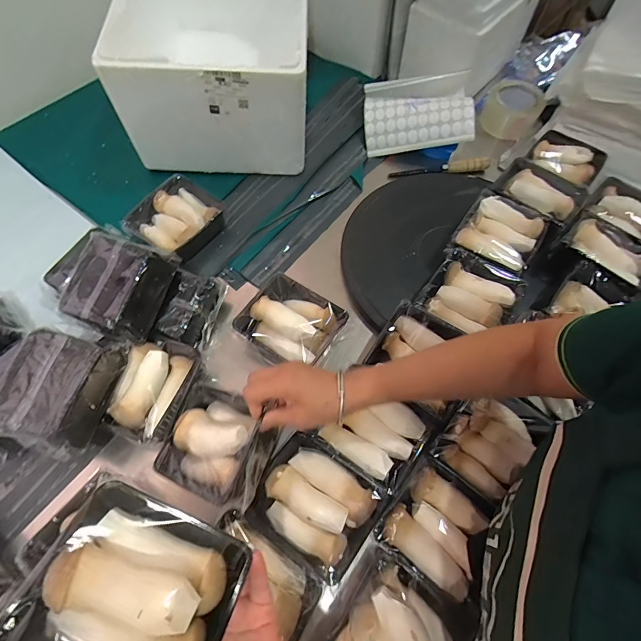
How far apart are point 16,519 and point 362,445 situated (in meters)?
0.463

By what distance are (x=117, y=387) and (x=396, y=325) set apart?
40.9 cm

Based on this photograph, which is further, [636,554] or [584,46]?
[584,46]

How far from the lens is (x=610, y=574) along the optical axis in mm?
217

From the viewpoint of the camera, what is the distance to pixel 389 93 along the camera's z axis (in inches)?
31.05

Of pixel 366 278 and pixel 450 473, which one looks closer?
pixel 450 473

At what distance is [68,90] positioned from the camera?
829 mm

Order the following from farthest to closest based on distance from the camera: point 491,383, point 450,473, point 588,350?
point 450,473, point 491,383, point 588,350

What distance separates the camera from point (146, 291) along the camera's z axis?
53.9cm

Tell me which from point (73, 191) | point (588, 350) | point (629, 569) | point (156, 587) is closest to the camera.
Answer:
point (629, 569)

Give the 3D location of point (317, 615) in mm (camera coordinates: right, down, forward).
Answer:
(-3, 345, 438)

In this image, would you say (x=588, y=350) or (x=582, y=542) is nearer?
(x=582, y=542)

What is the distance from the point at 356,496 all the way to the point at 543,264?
49.1cm

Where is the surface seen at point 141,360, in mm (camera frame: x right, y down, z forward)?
(-256, 58, 536)

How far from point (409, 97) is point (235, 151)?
0.386 m

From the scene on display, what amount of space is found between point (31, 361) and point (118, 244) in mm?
183

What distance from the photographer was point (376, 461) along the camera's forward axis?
482 millimetres

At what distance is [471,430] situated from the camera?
490 millimetres

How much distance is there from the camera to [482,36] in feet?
2.490

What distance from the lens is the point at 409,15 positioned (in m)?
0.786

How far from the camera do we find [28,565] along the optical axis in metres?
0.420

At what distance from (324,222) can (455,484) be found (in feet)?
1.650

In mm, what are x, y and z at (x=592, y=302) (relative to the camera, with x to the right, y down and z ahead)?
(406, -27, 560)
